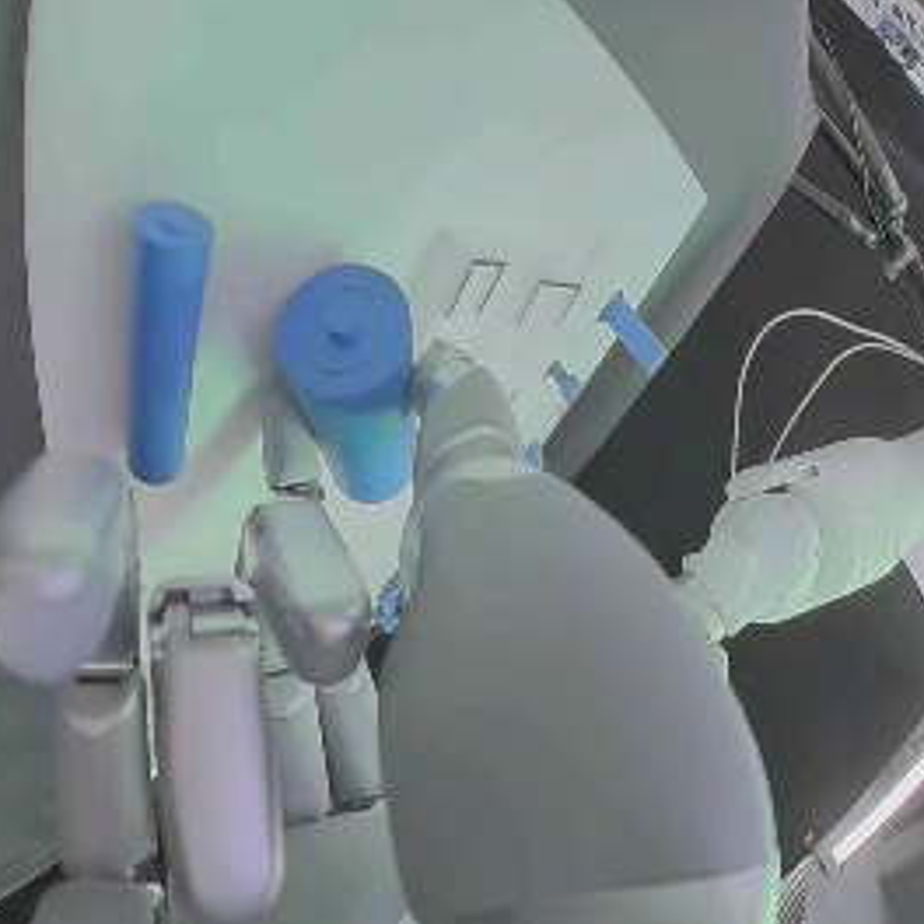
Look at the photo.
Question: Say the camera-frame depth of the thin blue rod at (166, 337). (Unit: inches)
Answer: 3.1 in

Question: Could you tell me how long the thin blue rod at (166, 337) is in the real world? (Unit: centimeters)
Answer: 4.9 cm

